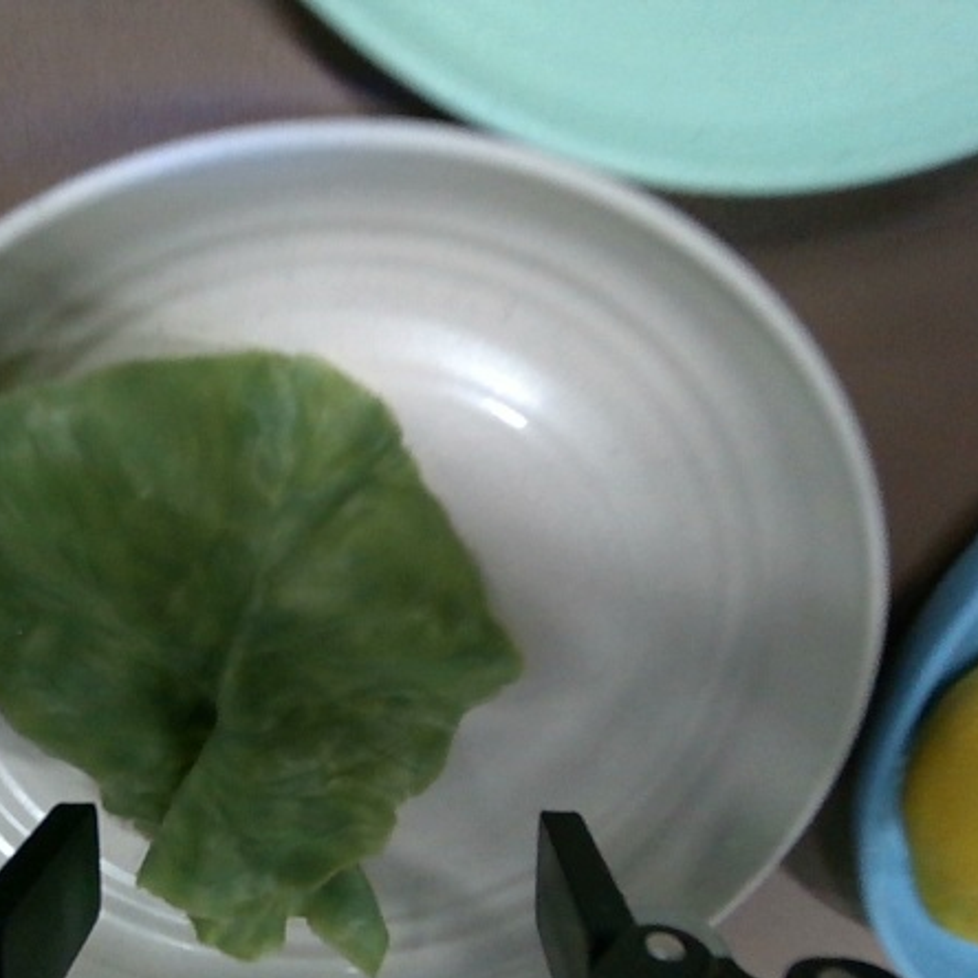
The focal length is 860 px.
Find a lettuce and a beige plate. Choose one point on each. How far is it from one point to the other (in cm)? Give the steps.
Lettuce: pixel (223, 628), depth ≈ 15.6 cm
Beige plate: pixel (653, 507), depth ≈ 16.7 cm
Offset across the image ≈ 8.5 cm
Depth offset = 16.7 − 15.6 = 1.1 cm
Total distance = √(offset across the image² + depth offset²) = √(8.5² + 1.1²) = 8.6 cm
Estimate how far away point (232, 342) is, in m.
0.149
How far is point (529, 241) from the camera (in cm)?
13.5
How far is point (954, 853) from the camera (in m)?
0.171
